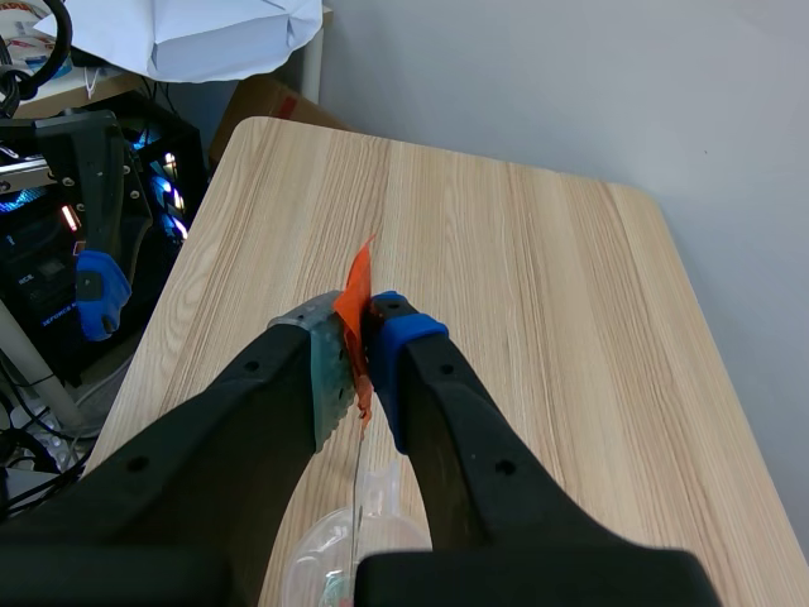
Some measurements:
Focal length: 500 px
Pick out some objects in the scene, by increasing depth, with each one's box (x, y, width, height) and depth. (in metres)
white paper: [66, 0, 256, 82], 0.618 m
cardboard box: [209, 75, 142, 92], 0.983 m

